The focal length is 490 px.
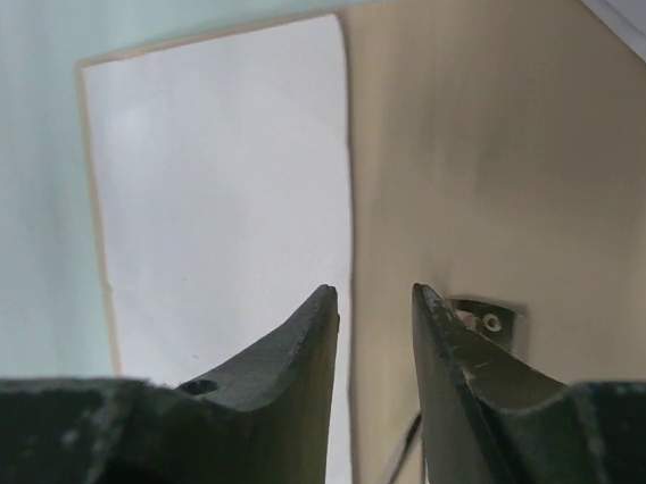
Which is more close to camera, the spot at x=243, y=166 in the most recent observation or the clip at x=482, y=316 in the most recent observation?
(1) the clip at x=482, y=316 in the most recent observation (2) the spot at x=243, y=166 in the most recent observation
1
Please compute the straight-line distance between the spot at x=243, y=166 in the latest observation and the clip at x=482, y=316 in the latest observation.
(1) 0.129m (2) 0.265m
1
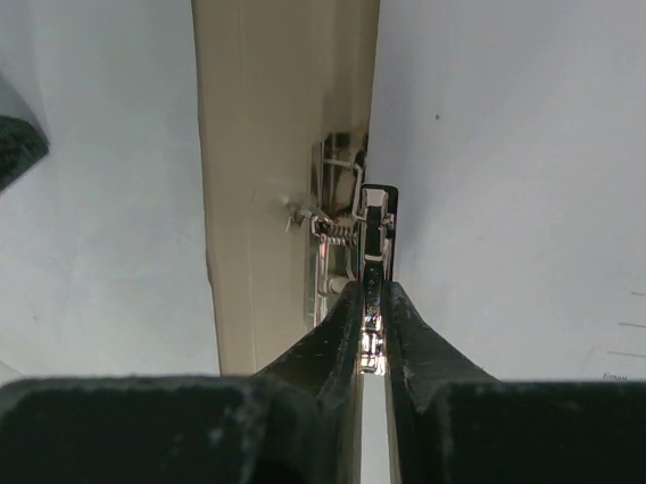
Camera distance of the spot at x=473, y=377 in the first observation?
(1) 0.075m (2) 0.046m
1
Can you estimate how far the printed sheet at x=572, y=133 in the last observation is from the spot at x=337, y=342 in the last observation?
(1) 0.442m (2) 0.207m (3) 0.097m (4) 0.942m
3
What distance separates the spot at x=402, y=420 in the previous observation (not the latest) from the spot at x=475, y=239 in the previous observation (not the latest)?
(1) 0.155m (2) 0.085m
2
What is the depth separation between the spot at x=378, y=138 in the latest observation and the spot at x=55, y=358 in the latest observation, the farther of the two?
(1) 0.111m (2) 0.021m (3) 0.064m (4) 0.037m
3
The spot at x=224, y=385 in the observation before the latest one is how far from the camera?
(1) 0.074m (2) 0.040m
1
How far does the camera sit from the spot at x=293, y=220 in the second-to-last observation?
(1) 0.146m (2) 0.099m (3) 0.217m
3
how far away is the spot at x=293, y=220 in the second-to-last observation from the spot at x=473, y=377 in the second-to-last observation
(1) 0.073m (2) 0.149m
2
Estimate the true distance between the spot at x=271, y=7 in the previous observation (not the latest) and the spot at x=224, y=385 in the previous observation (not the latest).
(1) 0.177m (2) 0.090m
1
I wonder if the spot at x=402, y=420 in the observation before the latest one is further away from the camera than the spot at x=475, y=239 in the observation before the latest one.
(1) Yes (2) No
1
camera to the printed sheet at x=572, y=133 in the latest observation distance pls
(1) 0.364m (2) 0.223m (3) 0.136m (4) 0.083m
3
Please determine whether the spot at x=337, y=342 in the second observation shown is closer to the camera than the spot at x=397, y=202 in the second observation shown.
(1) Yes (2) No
1
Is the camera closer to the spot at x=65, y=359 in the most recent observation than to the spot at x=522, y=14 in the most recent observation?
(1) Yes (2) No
2
